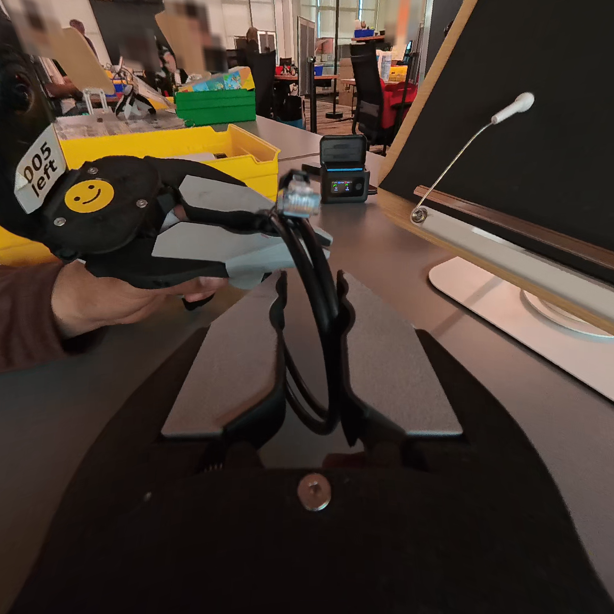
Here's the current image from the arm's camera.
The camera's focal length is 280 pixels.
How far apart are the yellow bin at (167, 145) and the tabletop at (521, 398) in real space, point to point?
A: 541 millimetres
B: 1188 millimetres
A: 541 millimetres

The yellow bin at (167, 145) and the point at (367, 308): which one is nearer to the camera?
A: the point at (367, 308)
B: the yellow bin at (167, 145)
A: the point at (367, 308)

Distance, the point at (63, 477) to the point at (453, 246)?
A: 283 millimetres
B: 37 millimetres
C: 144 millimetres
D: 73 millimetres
A: 283 millimetres

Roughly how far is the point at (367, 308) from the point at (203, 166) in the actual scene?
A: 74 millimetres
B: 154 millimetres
B: 154 millimetres

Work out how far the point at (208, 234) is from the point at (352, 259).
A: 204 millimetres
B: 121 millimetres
A: 204 millimetres

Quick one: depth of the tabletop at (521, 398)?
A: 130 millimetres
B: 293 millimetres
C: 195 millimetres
C: 195 millimetres

